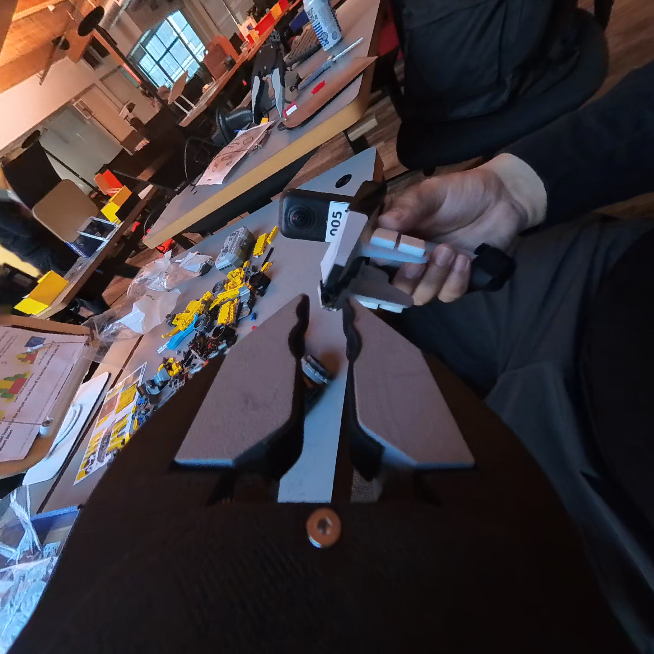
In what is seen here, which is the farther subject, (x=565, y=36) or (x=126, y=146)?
(x=126, y=146)

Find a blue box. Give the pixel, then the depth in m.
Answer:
(12, 559), 0.360 m

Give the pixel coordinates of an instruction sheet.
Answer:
(109, 428)

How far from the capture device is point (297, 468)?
270 mm

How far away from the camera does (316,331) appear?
35.6 centimetres

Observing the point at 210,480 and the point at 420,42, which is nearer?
the point at 210,480

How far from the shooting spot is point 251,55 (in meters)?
3.173

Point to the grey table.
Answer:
[310, 447]

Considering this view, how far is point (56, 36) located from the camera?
4.690 m

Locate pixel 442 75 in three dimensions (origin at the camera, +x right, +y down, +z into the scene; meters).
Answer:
(0.292, -0.644, 0.736)

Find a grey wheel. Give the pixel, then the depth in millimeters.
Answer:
(314,369), 281 millimeters

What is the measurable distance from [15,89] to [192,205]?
688.0cm

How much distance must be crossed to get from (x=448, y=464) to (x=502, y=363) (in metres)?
0.308

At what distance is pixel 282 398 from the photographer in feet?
0.258

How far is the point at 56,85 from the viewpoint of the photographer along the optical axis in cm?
486.9

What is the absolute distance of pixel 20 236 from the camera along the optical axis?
188.6 cm

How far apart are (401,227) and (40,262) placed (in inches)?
110.83

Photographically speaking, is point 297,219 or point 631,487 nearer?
point 631,487

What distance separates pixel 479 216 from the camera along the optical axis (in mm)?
229

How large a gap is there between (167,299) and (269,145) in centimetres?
41.4

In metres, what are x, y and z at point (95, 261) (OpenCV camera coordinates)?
(-1.360, -0.387, 1.688)
